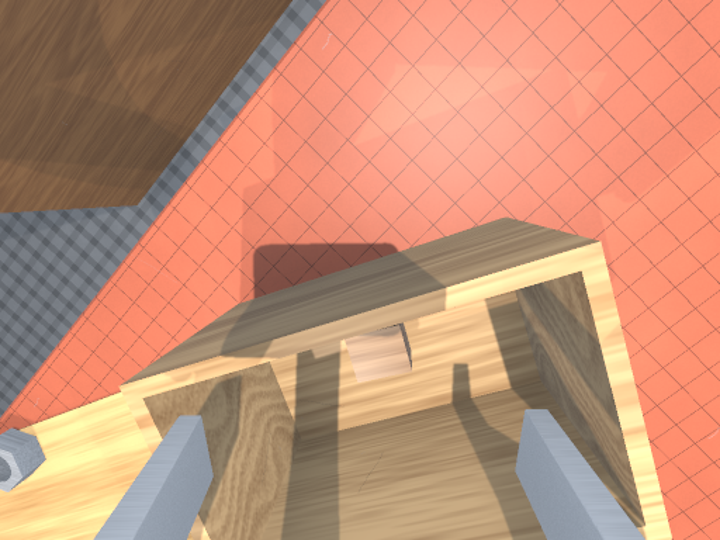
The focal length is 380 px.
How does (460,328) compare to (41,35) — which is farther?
(41,35)

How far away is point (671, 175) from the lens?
0.483ft

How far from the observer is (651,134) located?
0.476ft

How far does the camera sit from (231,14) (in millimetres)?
612

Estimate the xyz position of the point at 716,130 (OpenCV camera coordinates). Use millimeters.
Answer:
(135, -53, 142)

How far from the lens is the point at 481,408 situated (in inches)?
6.34

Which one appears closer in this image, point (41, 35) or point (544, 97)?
point (544, 97)

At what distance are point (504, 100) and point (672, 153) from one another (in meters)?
0.07

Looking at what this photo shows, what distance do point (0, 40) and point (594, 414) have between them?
580mm

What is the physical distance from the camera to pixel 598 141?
14.8cm

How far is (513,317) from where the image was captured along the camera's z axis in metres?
0.16

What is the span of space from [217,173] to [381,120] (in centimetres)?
7.6

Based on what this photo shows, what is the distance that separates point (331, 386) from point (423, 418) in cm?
4.5

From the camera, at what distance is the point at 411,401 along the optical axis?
17.5 centimetres

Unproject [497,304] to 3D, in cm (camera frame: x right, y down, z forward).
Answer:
(5.9, 1.5, 16.1)

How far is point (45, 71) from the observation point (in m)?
0.44

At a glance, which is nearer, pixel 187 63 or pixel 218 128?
pixel 187 63
